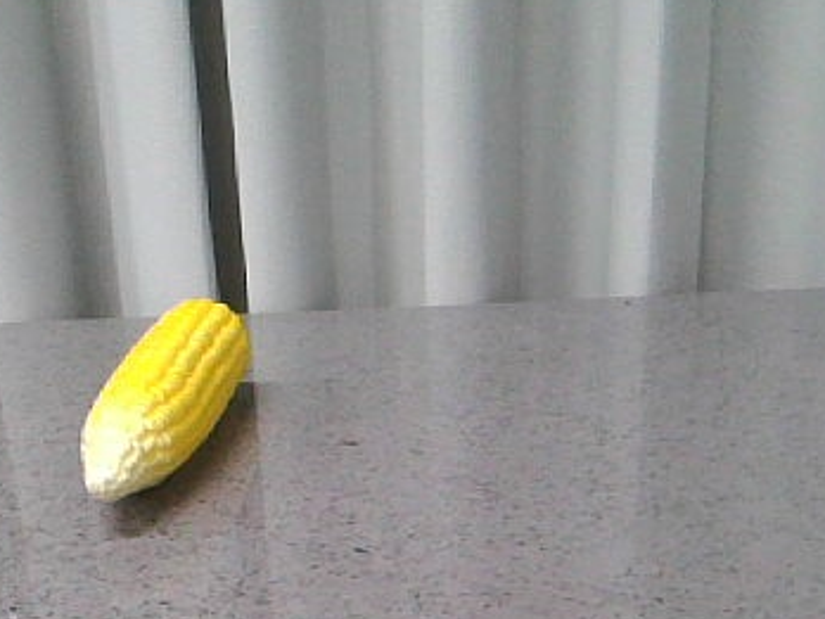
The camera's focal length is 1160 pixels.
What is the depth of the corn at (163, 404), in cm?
49.9
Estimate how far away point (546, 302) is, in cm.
72.0
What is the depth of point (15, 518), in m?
0.447
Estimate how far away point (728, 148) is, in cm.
69.3
